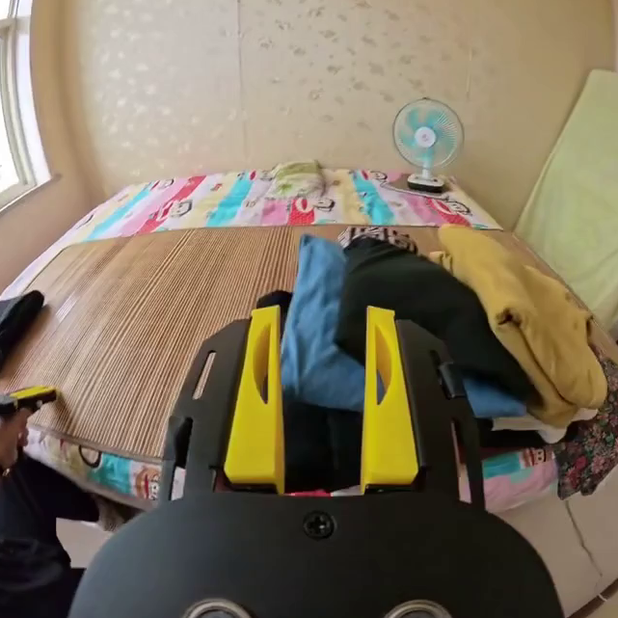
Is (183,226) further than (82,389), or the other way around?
(183,226)

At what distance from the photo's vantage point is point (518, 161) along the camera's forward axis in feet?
3.633

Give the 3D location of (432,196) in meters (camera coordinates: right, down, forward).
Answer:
(0.539, -0.501, 1.065)

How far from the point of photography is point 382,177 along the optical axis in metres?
1.225

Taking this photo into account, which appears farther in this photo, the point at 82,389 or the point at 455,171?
the point at 455,171

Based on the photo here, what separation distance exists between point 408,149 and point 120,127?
1.601 metres

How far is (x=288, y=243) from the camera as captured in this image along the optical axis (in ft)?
2.529

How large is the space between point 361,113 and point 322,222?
0.752 m

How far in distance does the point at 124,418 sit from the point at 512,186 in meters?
1.916

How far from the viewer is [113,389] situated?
417mm

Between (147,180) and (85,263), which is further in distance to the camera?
(147,180)

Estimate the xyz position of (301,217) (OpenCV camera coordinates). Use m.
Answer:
(-0.028, -0.313, 0.900)

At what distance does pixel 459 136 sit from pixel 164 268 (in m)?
1.212

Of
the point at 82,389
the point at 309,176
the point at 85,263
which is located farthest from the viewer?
the point at 309,176

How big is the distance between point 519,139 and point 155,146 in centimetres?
202.3

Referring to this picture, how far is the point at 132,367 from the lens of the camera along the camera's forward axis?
0.457 m

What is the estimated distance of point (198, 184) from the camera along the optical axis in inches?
49.15

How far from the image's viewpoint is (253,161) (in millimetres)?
1325

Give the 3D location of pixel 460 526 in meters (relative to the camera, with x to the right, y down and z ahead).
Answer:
(0.031, 0.044, 0.039)

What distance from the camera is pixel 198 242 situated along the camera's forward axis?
0.802 metres

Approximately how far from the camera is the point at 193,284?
2.102 ft

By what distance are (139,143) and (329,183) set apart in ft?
3.801

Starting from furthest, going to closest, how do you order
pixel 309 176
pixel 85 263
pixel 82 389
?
pixel 309 176 → pixel 85 263 → pixel 82 389
